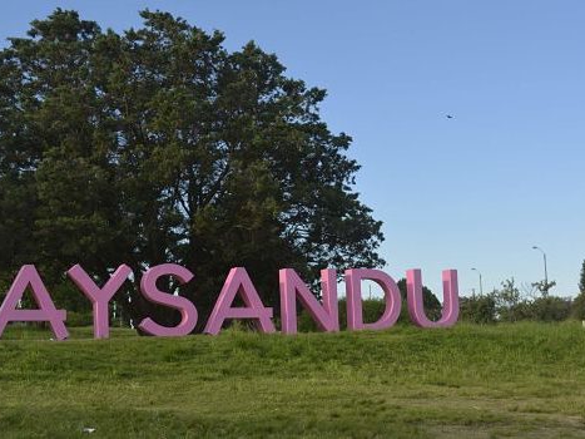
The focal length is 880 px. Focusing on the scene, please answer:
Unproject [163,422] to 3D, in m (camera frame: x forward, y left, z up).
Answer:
(12.19, 1.78, -2.79)

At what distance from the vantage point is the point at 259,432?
11.6m

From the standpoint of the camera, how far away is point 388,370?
21.7 metres

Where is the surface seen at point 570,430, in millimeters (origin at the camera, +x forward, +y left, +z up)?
(12015, -3856, -2929)

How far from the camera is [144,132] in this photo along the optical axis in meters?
34.6

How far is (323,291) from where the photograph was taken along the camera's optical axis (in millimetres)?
27717

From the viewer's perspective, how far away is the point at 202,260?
35.9 meters

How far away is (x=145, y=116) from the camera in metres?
34.7

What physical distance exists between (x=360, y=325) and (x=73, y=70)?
17201mm

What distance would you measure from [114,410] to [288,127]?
22720mm

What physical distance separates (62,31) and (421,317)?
824 inches

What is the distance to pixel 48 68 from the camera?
3702cm

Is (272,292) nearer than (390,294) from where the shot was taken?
No

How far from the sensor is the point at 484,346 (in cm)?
2464

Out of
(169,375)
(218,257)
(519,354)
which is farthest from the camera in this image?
(218,257)

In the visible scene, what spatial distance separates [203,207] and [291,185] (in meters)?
3.94

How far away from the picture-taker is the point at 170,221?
3331 centimetres

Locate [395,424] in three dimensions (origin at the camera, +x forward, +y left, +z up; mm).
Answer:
(12232, -1438, -2869)

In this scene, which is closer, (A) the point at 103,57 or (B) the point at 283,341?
(B) the point at 283,341

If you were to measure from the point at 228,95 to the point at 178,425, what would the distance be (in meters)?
24.6

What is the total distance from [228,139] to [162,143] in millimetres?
2589

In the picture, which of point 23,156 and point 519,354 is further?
point 23,156

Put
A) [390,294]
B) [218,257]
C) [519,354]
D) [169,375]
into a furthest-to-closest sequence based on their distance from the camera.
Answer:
[218,257] → [390,294] → [519,354] → [169,375]
